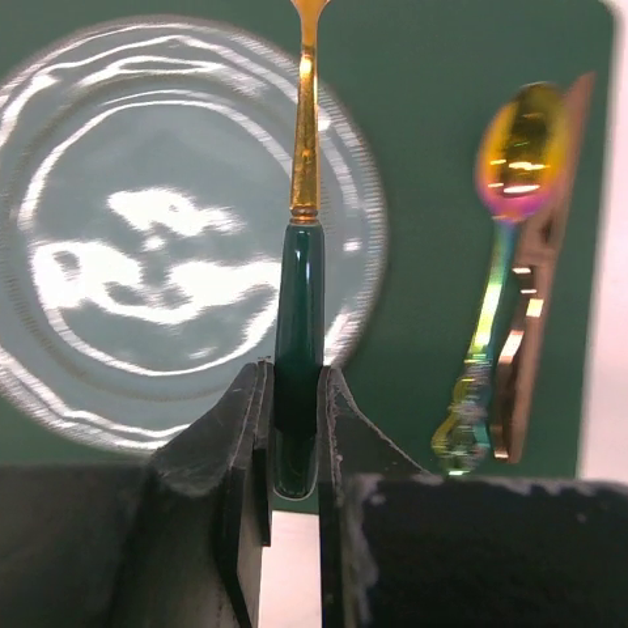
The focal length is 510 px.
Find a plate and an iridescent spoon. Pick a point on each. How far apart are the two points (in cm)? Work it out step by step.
Plate: at (115, 208), depth ≈ 26.7 cm
Iridescent spoon: at (520, 164), depth ≈ 25.2 cm
Difference in the image plane ≈ 20.7 cm
Depth difference = 26.7 - 25.2 = 1.5 cm
Distance = √(difference in the image plane² + depth difference²) = √(20.7² + 1.5²) = 20.8 cm
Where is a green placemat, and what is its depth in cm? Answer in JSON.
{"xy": [424, 71], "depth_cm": 27.6}
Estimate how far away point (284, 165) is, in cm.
26.7
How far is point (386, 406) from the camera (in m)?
0.27
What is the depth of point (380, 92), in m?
0.28
